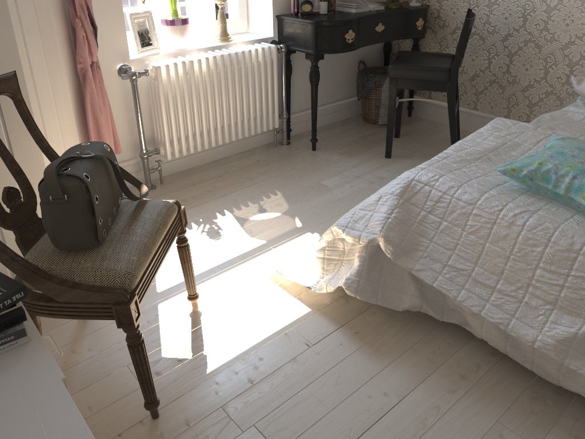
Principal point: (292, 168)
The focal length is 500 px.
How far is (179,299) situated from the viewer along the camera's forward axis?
6.32 ft

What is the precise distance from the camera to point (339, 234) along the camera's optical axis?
1.86 metres

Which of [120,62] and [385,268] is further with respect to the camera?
[120,62]

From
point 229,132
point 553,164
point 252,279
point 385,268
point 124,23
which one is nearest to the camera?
point 553,164

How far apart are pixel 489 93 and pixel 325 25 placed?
1.26 metres

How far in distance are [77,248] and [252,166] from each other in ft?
5.75

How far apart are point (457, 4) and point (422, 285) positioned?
2.33 m

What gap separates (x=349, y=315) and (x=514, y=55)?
219cm

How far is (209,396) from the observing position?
1.52m

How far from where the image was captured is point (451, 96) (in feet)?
9.38

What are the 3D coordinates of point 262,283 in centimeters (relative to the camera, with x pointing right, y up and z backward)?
(-12, -46, -201)

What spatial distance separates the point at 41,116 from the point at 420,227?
1.40 meters

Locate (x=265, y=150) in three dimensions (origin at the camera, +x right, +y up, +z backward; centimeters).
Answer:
(-17, 12, -328)

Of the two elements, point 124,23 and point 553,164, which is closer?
point 553,164

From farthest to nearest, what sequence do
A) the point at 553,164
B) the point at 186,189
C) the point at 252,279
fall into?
the point at 186,189, the point at 252,279, the point at 553,164

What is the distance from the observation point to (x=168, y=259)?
7.12 feet

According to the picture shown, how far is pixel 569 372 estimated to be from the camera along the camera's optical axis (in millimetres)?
1402

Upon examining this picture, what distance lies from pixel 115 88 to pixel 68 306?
155cm

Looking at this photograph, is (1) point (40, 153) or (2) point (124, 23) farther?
(2) point (124, 23)

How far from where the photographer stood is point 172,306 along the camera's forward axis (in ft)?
6.20

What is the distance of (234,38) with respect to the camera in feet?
10.2

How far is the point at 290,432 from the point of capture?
55.2 inches

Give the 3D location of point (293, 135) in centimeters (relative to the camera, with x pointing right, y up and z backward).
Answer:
(1, 23, -353)
